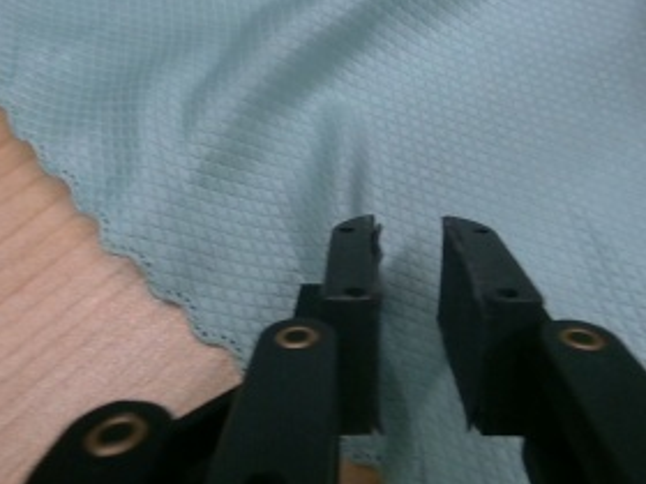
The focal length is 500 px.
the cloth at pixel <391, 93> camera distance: 12.4 centimetres
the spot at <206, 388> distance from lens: 11.0 centimetres
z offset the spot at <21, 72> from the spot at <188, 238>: 2.2 centimetres
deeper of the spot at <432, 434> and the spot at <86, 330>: The spot at <86, 330>
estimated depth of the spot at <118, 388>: 11.2 centimetres
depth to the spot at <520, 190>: 10.5 centimetres
